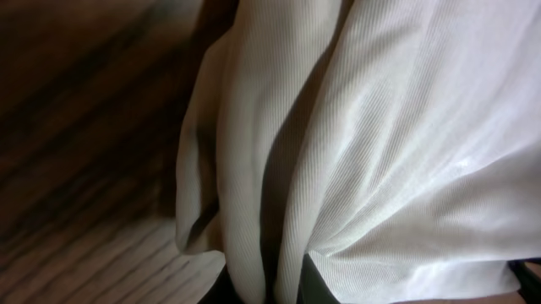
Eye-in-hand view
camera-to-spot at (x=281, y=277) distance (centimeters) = 7.1
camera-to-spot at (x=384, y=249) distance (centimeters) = 12.7
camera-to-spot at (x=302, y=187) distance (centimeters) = 8.1
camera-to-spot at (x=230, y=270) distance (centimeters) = 6.7
